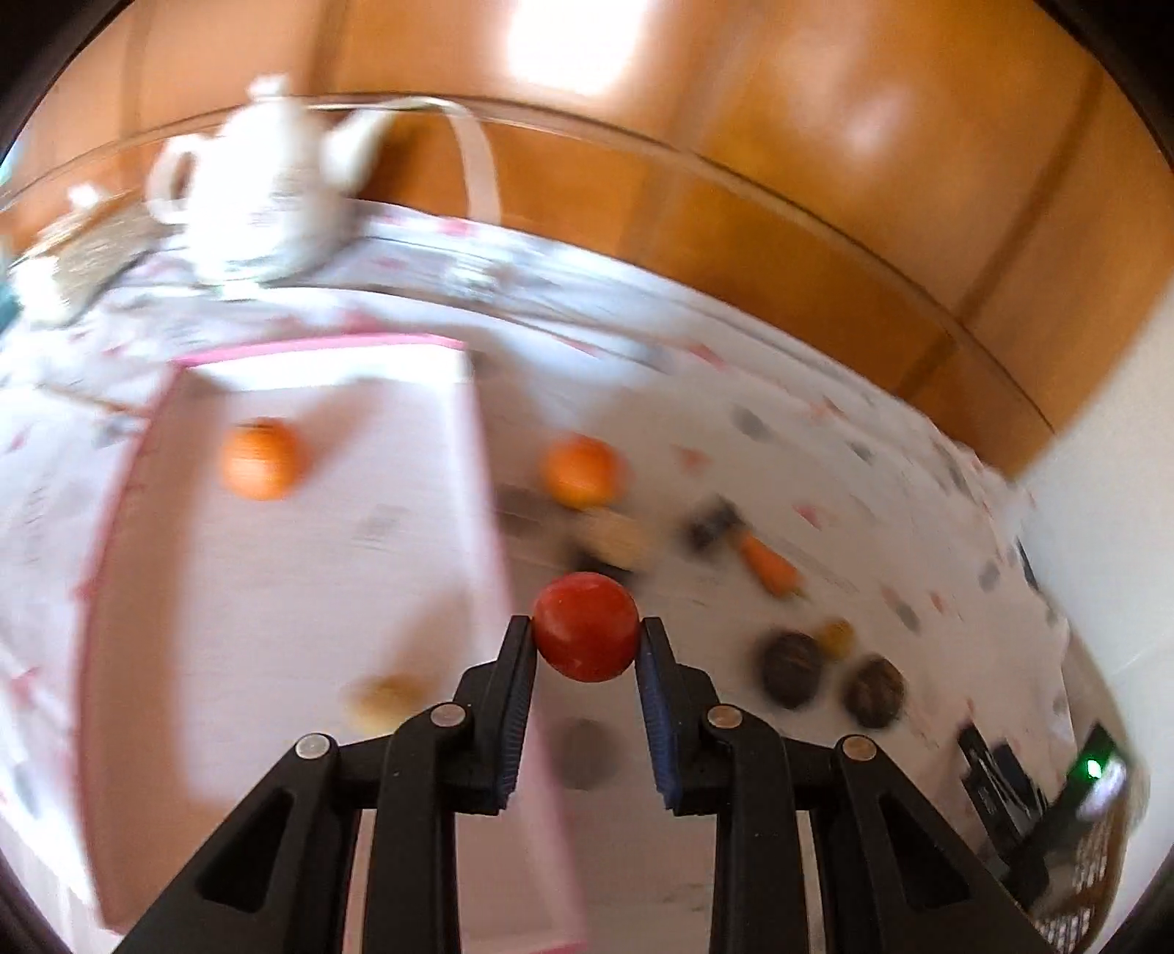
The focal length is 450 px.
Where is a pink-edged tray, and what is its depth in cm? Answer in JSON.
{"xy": [234, 624], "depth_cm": 14.3}
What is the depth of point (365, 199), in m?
0.349
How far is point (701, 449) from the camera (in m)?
0.304
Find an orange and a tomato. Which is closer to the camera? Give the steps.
Orange: pixel (580, 468), depth ~ 21.7 cm
Tomato: pixel (585, 617), depth ~ 10.6 cm
Compare the depths: 10.6 < 21.7
Closer to the camera: tomato
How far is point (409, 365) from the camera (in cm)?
24.4
